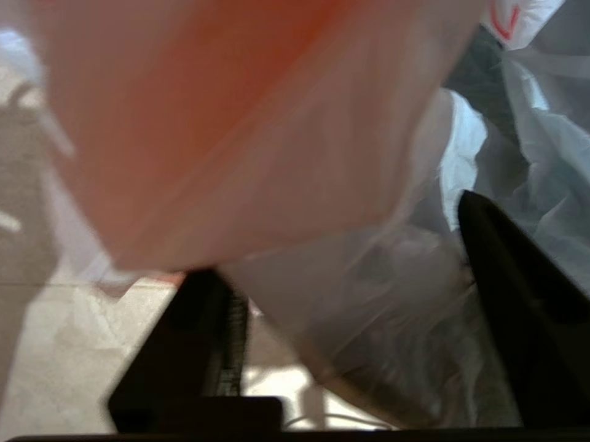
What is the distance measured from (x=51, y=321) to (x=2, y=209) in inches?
4.71

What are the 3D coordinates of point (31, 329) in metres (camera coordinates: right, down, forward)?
(-0.262, 0.108, 0.411)

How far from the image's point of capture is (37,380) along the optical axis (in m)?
0.437

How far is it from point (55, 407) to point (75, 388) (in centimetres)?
3.7

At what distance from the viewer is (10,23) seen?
30.5 cm

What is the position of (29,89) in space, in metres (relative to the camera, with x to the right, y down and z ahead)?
(-0.205, -0.102, 0.323)

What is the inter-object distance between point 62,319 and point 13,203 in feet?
0.405

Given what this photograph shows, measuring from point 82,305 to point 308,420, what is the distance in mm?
283

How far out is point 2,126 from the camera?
0.333 meters

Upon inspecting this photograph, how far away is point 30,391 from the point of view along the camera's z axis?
0.442 m

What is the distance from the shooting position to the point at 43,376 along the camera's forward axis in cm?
43.6

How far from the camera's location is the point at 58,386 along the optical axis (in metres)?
0.442

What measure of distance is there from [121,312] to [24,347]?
0.360ft

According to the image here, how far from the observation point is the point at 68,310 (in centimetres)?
40.4

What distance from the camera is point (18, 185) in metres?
0.353

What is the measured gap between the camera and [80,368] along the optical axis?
17.01 inches

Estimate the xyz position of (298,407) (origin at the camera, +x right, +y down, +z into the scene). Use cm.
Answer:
(0.5, 21.9, 46.5)
